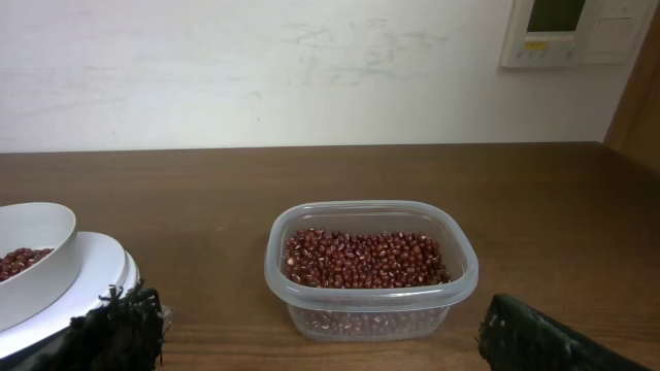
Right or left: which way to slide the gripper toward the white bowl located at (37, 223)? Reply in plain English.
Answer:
The side of the gripper that the white bowl located at (37, 223) is on is the left.
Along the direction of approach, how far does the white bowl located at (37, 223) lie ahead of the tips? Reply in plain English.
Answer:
Moving straight along its axis, the tool tip reaches the level of the white bowl located at (37, 223) after 18.6 cm.
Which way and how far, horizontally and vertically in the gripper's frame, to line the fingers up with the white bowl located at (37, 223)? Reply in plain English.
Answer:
Aligning the claw with the white bowl located at (37, 223) in the gripper's own frame takes 26.5 cm left and 8.6 cm down.
